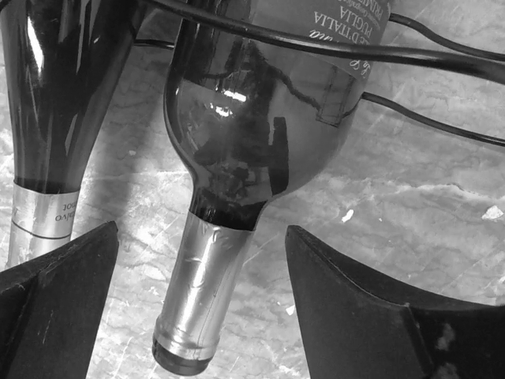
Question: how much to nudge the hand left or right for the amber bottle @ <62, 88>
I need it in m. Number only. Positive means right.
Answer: -0.057

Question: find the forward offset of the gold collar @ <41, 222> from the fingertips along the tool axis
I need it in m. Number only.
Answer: 0.009

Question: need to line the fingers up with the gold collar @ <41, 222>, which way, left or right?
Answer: left

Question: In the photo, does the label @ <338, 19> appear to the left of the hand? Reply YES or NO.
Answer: NO

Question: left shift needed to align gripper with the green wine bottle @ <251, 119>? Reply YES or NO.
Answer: NO

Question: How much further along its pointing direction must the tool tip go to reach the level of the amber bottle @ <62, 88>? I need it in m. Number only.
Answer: 0.041

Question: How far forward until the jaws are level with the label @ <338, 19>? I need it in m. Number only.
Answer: 0.023

